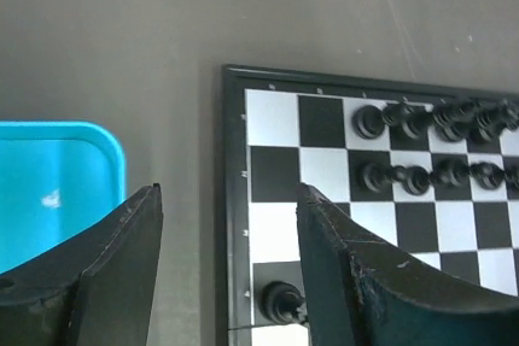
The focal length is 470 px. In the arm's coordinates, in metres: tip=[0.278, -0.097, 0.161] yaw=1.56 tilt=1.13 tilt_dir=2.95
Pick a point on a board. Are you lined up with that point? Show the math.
Board: at (517, 244)
Going straight down, the gripper lands at: (142, 220)
Offset right in the picture: about 0.280 m
Offset up in the picture: about -0.014 m
Picture right, in the arm's axes = (cos(yaw), sin(yaw)) = (cos(1.56), sin(1.56)) = (0.011, 1.000)
Picture up, in the arm's axes = (-sin(yaw), cos(yaw)) = (-1.000, 0.011)
Move = offset right * picture right + offset up * picture up = 0.280 * (0.011, 1.000) + (-0.014) * (-1.000, 0.011) = (0.017, 0.280) m
Goal = tip + move = (0.278, -0.097) + (0.017, 0.280) = (0.295, 0.183) m
Length of the move = sqrt(0.017^2 + 0.280^2) = 0.281 m
Lined up (within 0.02 m)? 0.281 >= 0.02, so no
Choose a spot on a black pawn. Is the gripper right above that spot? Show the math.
Black pawn: at (378, 177)
Going straight down, the gripper lands at: (142, 220)
Offset right in the picture: about 0.146 m
Offset up in the picture: about 0.029 m
Picture right, in the arm's axes = (cos(yaw), sin(yaw)) = (cos(1.56), sin(1.56)) = (0.011, 1.000)
Picture up, in the arm's axes = (-sin(yaw), cos(yaw)) = (-1.000, 0.011)
Move = offset right * picture right + offset up * picture up = 0.146 * (0.011, 1.000) + 0.029 * (-1.000, 0.011) = (-0.027, 0.146) m
Goal = tip + move = (0.278, -0.097) + (-0.027, 0.146) = (0.251, 0.049) m
Length of the move = sqrt((-0.027)^2 + 0.146^2) = 0.148 m
Lined up (within 0.02 m)? 0.148 >= 0.02, so no
